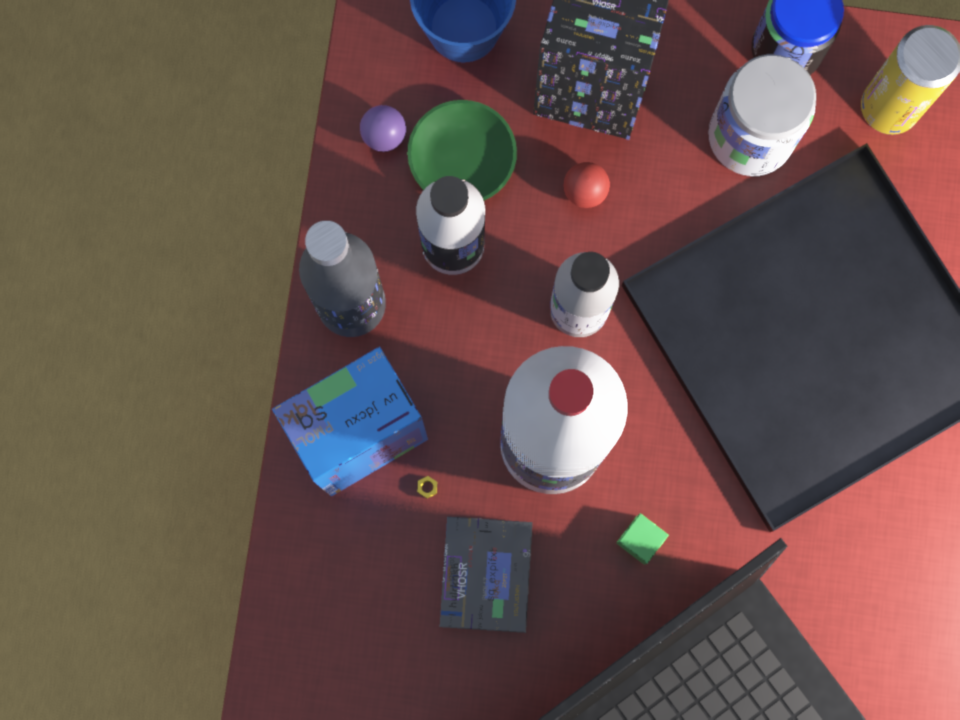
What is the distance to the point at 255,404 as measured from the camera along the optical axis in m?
2.195

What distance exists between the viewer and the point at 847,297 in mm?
1394

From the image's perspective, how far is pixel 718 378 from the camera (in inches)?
54.44

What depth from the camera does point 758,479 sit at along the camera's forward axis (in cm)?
136.9

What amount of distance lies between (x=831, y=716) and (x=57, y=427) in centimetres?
124.0

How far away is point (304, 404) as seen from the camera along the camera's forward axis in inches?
48.41

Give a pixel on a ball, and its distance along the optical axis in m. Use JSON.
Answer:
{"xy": [586, 184], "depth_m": 1.374}

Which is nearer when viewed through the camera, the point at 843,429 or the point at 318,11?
the point at 843,429

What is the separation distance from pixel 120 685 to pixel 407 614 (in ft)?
2.990

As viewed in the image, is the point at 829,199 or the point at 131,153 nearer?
the point at 829,199

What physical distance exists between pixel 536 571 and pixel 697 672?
15.8 centimetres

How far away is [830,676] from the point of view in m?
1.333

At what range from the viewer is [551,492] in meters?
1.355

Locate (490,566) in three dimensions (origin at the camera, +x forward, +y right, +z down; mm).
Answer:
(1334, 9, 172)

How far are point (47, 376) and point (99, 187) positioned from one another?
0.901 ft

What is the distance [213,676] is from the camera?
213.6 centimetres

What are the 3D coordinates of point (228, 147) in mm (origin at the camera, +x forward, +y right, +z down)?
(2254, -354, -299)

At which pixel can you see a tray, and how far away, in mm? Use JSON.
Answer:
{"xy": [811, 335], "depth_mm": 1389}

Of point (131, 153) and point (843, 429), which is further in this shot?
point (131, 153)
